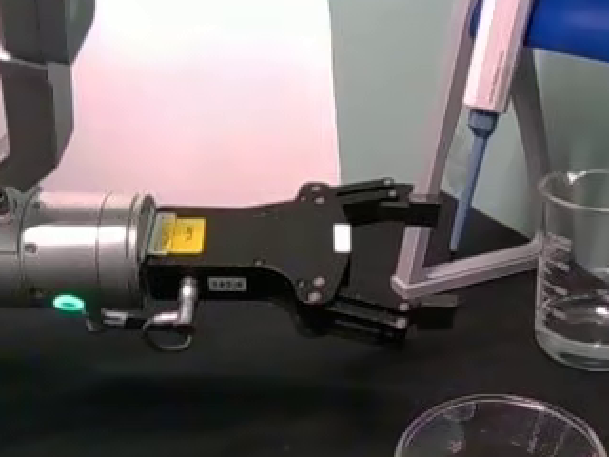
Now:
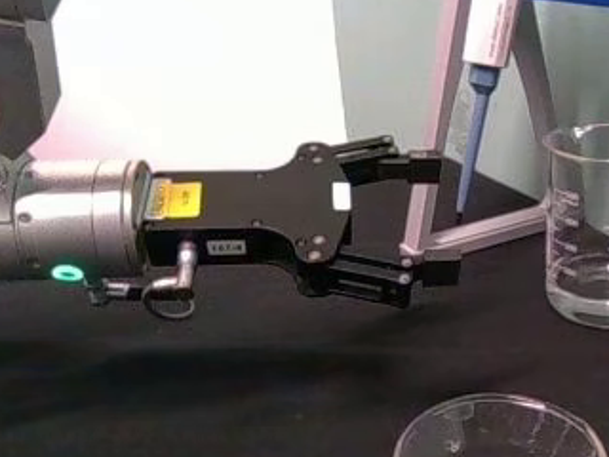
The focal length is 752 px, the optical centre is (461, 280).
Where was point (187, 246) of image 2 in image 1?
[188, 282]
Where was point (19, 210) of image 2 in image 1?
[26, 240]
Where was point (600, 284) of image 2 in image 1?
[587, 327]
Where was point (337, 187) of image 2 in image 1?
[338, 229]
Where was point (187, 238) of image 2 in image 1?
[189, 274]
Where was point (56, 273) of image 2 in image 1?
[57, 303]
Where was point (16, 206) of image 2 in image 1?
[22, 237]
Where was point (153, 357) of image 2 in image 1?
[143, 382]
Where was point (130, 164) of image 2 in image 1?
[136, 199]
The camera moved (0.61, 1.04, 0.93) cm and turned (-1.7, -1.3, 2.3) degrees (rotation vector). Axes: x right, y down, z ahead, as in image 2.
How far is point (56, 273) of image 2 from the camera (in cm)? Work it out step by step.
Match in image 1: (57, 303)
Lens distortion: small
Corrected for the turn = (57, 303) rotated by (1.7, 1.3, -2.3) degrees = (80, 296)
Shift in x = 80 - 56 = 24 px
Pixels from centre = 80 - 461 = -381 px
Depth = (focal length * move right - pixels from centre * move ahead) / shift = (752 * 0.61 - (-381) * 0.93) / 24 = (458.72 - (-354.33)) / 24 = 813.05 / 24 = 33.9 cm
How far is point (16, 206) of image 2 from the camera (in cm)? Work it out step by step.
Match in image 1: (22, 237)
Lens distortion: small
Corrected for the turn = (22, 237) rotated by (1.7, 1.3, -2.3) degrees = (42, 232)
Shift in x = 42 - 16 = 26 px
Pixels from centre = 42 - 461 = -419 px
Depth = (focal length * move right - pixels from centre * move ahead) / shift = (752 * 0.61 - (-419) * 0.93) / 26 = (458.72 - (-389.67)) / 26 = 848.39 / 26 = 32.6 cm
